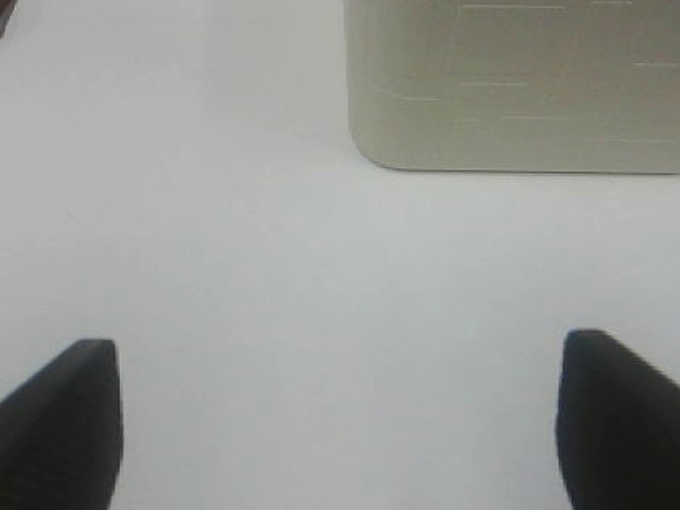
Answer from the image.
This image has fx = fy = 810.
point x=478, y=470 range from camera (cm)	36.4
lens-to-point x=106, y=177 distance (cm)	44.9
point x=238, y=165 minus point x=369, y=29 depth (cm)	8.7
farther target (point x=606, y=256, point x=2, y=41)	point x=2, y=41
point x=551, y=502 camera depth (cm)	35.8
